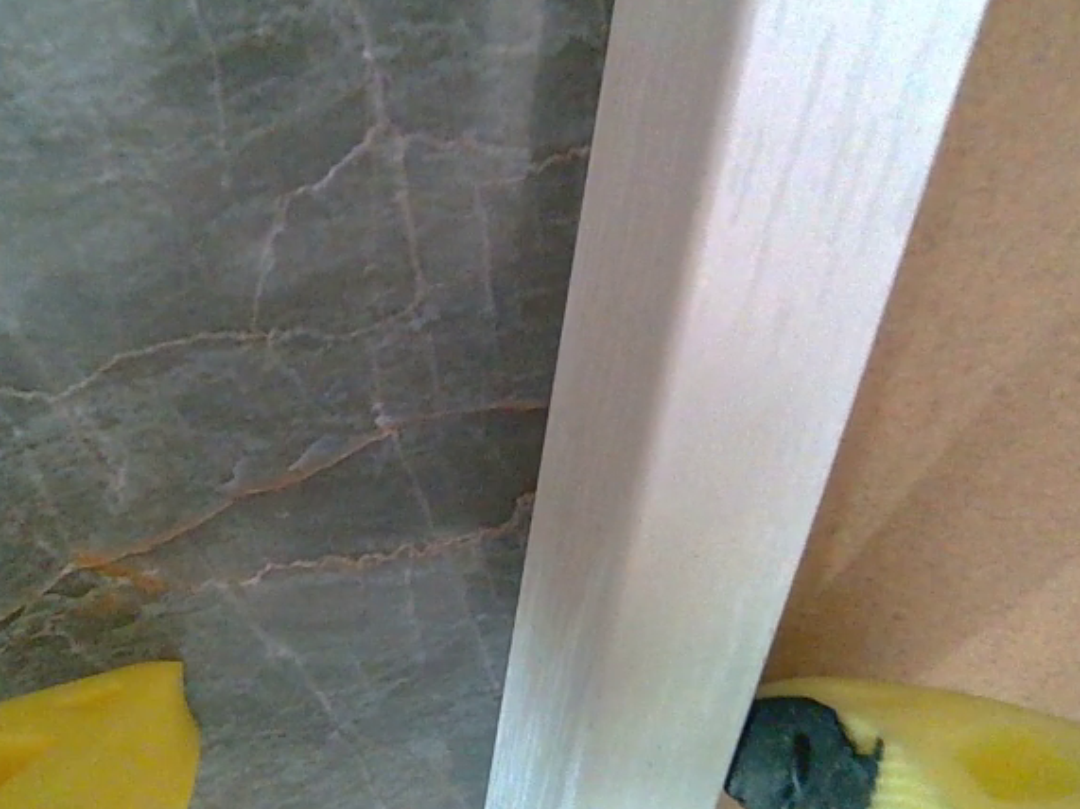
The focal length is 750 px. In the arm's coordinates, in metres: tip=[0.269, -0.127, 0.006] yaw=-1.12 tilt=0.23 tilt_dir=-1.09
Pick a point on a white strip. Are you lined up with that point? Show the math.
White strip: pixel (782, 84)
Going straight down, the gripper lands at: (490, 683)
Error right in the picture ≈ 0.016 m
Error up in the picture ≈ 0.070 m
Picture right, in the arm's axes = (cos(yaw), sin(yaw)) = (cos(-1.12), sin(-1.12)) = (0.436, -0.900)
Picture up, in the arm's axes = (-sin(yaw), cos(yaw)) = (0.900, 0.436)
Move = error right · picture right + error up · picture up = 0.016 · (0.436, -0.900) + 0.070 · (0.900, 0.436) = (0.070, 0.016) m
Target = tip + move = (0.269, -0.127) + (0.070, 0.016) = (0.339, -0.111) m
Length of the move = √(0.070² + 0.016²) = 0.072 m
Lined up (within 0.02 m)? 0.072 ≥ 0.02, so no
